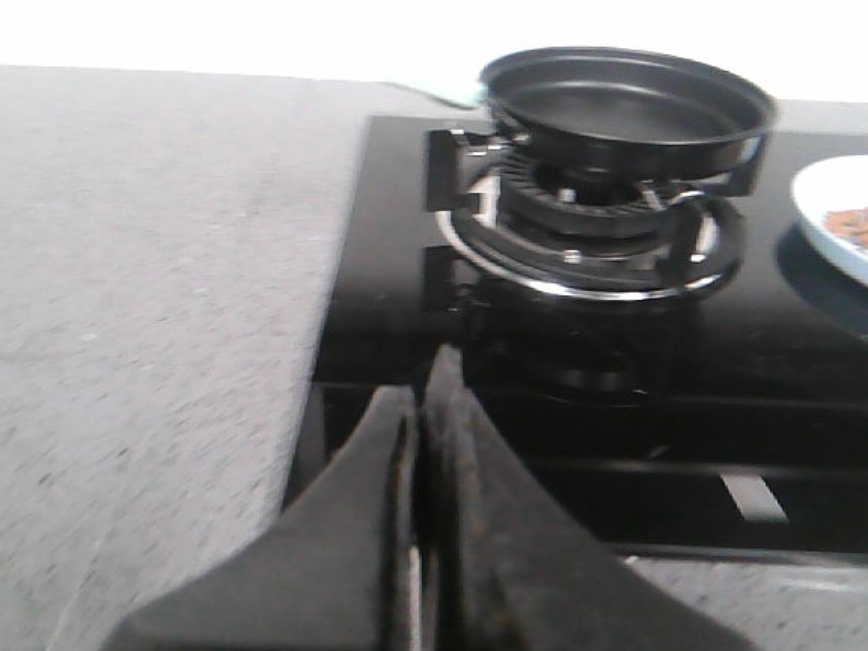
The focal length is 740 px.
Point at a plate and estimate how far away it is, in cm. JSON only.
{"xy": [855, 181], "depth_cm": 49.9}
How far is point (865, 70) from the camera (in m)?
0.694
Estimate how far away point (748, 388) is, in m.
0.336
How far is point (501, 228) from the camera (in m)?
0.430
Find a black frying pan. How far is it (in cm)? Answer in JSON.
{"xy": [597, 110], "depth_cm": 46.5}
